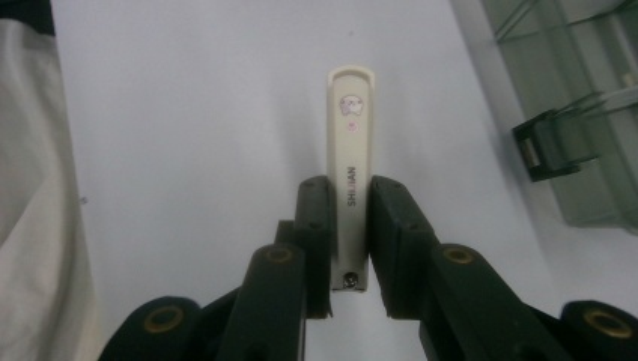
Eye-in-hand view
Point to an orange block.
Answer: I can't see the orange block here.
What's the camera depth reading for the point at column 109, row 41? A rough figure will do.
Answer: ~0.16 metres
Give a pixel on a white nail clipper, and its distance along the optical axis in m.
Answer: column 349, row 136, 0.08 metres
